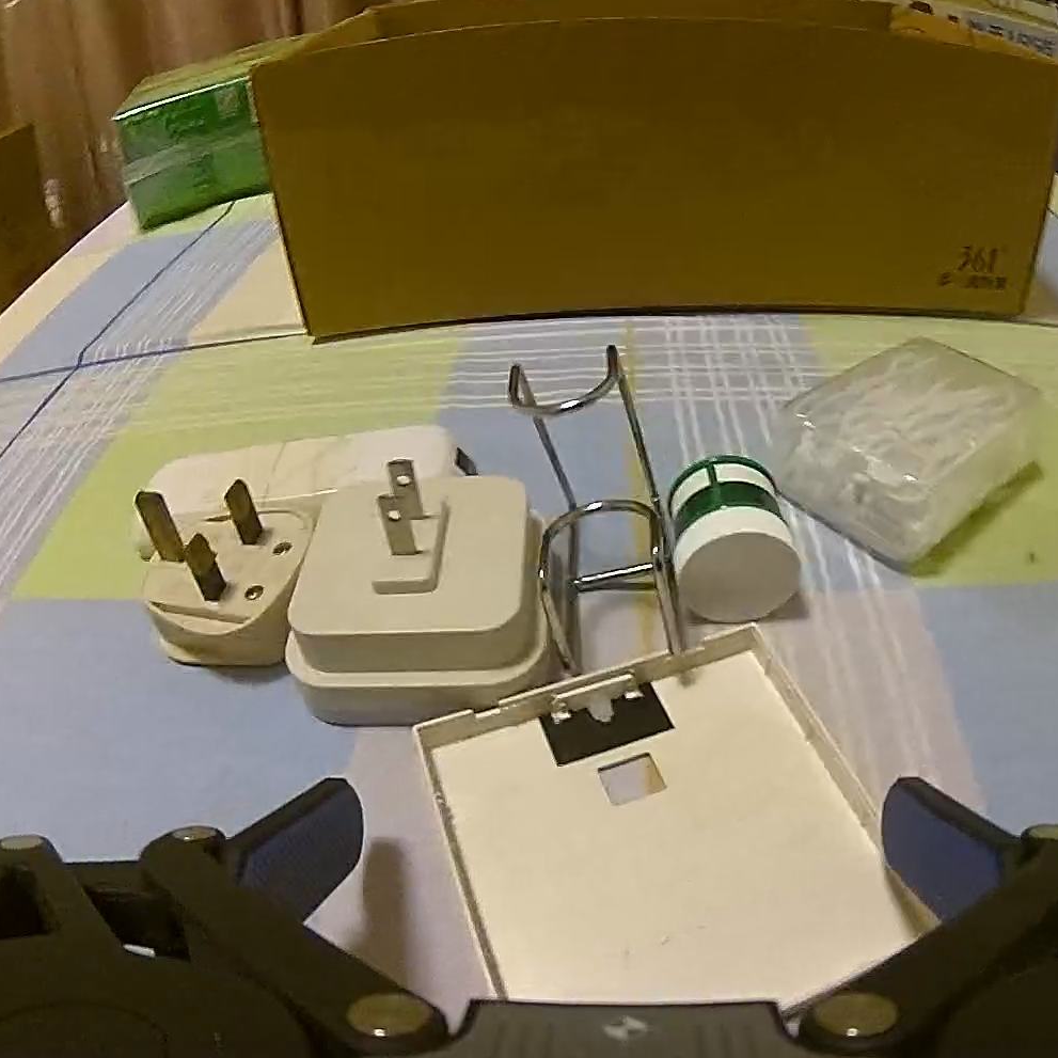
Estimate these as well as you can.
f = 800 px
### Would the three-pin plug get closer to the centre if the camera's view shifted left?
Yes

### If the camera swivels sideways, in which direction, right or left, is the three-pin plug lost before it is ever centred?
Right

